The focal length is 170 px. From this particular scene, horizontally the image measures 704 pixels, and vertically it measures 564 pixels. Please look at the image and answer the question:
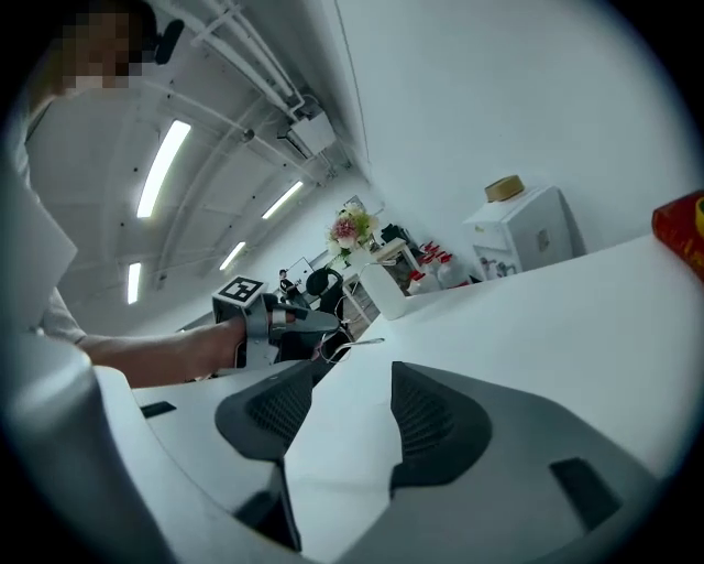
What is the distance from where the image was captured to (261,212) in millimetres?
3942

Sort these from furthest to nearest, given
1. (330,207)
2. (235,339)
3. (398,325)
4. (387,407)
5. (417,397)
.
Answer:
(330,207)
(398,325)
(387,407)
(235,339)
(417,397)

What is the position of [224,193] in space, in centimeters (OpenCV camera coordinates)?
(-260.1, -178.7, 277.0)

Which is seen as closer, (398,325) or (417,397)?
(417,397)

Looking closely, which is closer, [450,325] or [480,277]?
[450,325]

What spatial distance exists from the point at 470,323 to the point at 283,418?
1.141 feet

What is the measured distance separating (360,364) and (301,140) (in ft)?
10.295

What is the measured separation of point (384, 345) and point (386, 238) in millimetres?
4432

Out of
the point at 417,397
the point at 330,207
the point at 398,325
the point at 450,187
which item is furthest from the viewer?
the point at 330,207

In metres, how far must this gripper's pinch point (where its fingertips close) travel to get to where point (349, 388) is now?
0.310

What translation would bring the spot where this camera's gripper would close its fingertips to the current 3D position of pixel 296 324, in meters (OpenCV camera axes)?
(-0.069, 0.012, 0.121)

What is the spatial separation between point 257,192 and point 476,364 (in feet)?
15.413

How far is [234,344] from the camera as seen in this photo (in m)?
0.173

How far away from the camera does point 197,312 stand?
3968 mm

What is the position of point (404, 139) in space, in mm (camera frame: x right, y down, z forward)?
(448, -1147, 1096)

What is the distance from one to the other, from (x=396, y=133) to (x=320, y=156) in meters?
2.925

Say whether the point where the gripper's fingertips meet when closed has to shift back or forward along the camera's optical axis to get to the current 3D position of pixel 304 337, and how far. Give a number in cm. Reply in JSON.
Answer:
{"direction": "forward", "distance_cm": 13.5}

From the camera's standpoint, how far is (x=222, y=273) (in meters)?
4.919

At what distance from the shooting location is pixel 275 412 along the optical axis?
2.45 inches

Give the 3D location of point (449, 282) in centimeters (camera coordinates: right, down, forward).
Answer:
(91.3, 3.3, 139.2)

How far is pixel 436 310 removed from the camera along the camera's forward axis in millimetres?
398

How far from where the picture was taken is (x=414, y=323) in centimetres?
41.2

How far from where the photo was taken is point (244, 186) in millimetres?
3036

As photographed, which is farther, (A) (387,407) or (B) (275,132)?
(B) (275,132)

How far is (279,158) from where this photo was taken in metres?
2.959

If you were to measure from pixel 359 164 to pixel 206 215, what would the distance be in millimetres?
3715

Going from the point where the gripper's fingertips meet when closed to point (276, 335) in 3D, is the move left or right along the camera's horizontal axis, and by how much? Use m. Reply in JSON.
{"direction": "left", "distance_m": 0.097}
